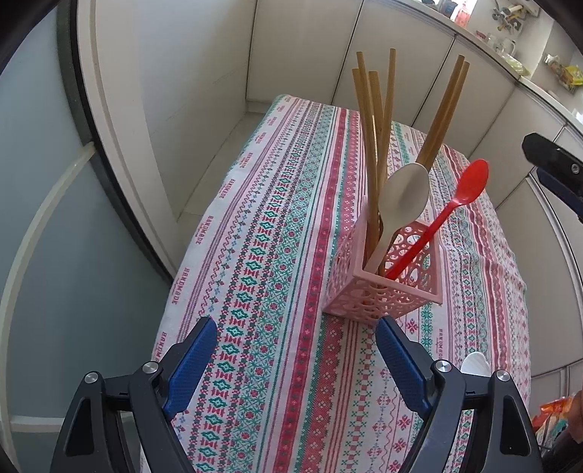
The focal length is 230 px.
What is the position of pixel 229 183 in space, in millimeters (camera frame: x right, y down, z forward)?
(-85, -73, 308)

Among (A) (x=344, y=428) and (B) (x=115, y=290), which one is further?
(B) (x=115, y=290)

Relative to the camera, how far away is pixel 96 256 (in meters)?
0.204

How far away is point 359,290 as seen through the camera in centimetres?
16.3

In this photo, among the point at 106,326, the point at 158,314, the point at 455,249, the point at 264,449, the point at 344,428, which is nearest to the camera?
the point at 264,449

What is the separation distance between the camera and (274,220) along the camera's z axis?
284mm

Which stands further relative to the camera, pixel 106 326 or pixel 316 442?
pixel 106 326

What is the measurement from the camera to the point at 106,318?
0.739ft

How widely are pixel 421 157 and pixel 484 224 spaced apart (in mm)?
413

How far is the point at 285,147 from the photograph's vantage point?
1.254ft

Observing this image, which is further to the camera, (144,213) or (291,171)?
(291,171)

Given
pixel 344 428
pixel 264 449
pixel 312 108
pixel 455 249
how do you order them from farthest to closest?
1. pixel 312 108
2. pixel 455 249
3. pixel 344 428
4. pixel 264 449

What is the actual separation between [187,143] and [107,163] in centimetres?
46.5

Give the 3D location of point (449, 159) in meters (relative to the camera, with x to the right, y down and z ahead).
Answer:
(0.417, -0.217, 0.497)

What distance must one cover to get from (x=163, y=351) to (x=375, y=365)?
0.215 metres

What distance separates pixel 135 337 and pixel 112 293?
0.361 feet

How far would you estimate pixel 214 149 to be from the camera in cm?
81.2

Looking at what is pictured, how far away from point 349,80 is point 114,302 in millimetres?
1087

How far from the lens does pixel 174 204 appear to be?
0.607 meters

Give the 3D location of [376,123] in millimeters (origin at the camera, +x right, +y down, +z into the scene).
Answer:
(61, -85, 150)

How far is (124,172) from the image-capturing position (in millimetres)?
207

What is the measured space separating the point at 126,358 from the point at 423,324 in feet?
1.433

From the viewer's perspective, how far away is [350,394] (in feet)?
0.609
